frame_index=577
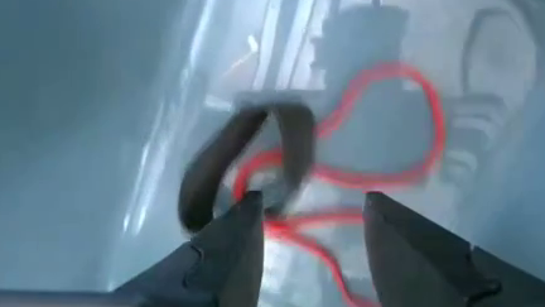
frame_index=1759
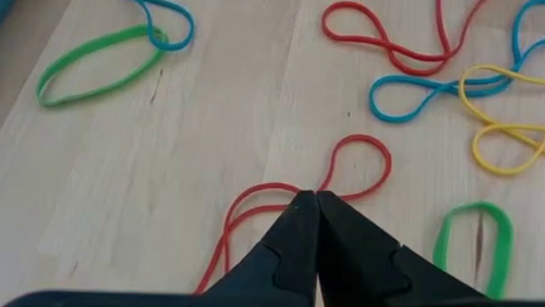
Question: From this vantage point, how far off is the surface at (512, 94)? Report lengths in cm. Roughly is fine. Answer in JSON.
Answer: {"answer_cm": 21}

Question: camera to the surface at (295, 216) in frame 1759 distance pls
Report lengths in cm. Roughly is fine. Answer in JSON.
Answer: {"answer_cm": 9}

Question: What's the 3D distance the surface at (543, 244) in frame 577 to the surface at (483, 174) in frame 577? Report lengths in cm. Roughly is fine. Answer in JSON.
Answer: {"answer_cm": 3}

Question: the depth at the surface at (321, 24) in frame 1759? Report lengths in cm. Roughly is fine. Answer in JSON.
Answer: {"answer_cm": 24}

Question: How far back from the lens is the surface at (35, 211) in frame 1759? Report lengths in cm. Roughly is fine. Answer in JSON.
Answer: {"answer_cm": 19}

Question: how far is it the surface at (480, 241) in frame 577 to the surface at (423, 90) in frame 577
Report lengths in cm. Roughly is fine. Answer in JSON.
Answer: {"answer_cm": 5}

